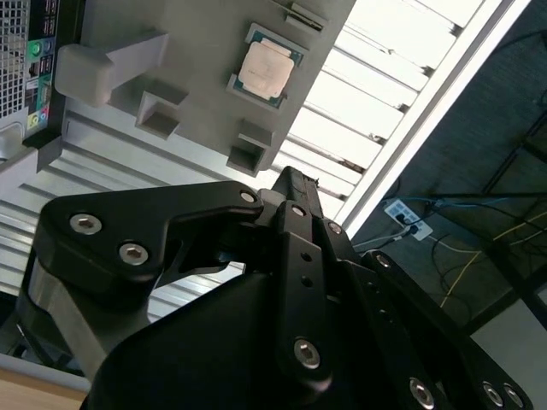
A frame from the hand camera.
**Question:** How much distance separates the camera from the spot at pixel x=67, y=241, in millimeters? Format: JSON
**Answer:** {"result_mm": 66}

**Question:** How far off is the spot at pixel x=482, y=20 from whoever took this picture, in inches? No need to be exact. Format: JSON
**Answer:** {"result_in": 12}

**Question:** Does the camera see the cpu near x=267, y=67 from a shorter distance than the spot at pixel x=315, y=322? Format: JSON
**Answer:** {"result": false}

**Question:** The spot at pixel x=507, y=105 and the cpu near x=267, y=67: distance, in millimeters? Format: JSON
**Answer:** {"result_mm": 1184}

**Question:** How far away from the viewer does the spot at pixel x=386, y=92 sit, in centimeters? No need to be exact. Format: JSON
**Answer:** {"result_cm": 34}

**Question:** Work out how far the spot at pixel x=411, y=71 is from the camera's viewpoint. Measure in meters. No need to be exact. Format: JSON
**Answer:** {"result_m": 0.33}

